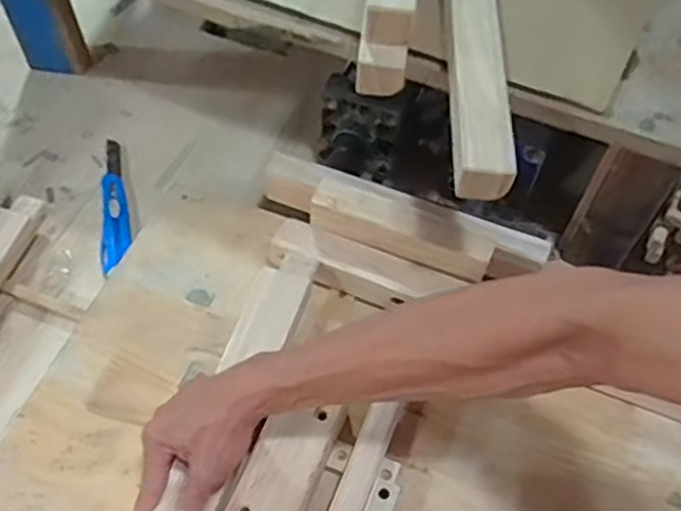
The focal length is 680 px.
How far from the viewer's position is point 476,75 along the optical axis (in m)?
0.576

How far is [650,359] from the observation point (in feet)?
1.171

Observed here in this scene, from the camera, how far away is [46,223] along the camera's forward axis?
767 millimetres

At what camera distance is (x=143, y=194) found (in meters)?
0.808

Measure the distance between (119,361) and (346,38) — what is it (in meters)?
0.372

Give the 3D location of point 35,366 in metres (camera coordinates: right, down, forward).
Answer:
(-0.314, 0.114, 0.677)

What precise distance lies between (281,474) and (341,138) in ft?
1.281

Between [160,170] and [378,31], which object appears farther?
[160,170]

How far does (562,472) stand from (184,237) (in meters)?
0.439

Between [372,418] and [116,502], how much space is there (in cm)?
23.4

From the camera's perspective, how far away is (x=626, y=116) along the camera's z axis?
604mm

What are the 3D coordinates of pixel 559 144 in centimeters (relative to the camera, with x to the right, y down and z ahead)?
(22.6, -11.3, 73.1)

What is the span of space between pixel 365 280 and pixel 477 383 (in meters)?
0.227

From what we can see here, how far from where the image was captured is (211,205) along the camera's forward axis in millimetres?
762

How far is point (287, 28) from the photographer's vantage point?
668 millimetres

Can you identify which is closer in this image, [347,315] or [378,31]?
[378,31]

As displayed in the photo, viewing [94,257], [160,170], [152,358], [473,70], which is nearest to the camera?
[473,70]

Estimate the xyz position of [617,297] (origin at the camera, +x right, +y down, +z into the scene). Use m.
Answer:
(0.152, 0.025, 0.383)

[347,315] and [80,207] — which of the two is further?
[80,207]

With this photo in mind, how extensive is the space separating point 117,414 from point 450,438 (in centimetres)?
30.4

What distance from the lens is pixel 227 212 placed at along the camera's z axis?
2.473 ft

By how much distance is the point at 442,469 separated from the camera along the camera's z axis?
0.586 metres

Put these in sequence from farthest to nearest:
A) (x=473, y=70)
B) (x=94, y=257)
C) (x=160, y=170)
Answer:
(x=160, y=170) > (x=94, y=257) > (x=473, y=70)
